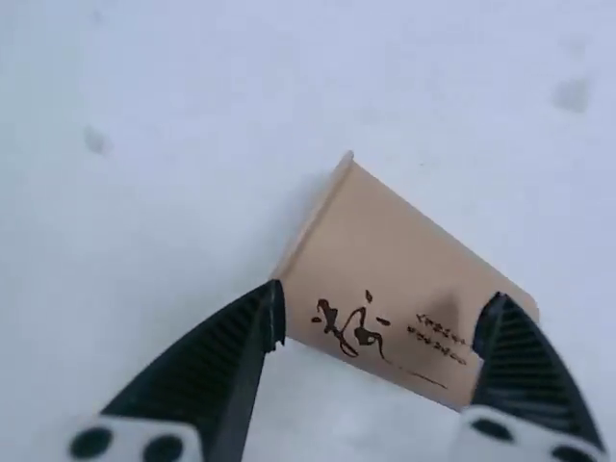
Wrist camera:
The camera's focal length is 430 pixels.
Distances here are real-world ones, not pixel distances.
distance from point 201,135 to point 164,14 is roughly 0.064 m
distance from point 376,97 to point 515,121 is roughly 0.061 m
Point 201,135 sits 0.223 m from the camera.
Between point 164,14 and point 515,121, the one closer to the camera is point 515,121.
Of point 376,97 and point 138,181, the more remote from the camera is point 138,181.
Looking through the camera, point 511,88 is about 0.185 m away.
